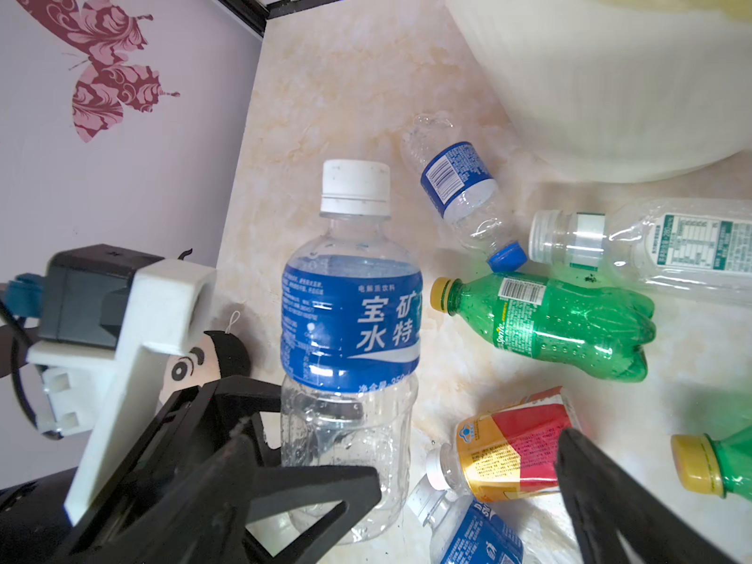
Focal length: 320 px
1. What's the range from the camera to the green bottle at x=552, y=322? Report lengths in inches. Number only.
8.7
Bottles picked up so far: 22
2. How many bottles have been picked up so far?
22 bottles
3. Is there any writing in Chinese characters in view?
Yes, there is.
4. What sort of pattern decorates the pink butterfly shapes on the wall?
The butterflies are filled with a swirling, rose-like floral pattern.
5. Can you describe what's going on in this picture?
A black gripper is reaching in from the left around an upright clear plastic bottle with a blue label and a white cap. Other plastic bottles, some clear and some green, lie on their sides on a pale marbled surface. A big white rounded container stands at the top right, and a pale wall runs along the left.
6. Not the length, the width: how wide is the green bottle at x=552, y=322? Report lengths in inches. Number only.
2.2
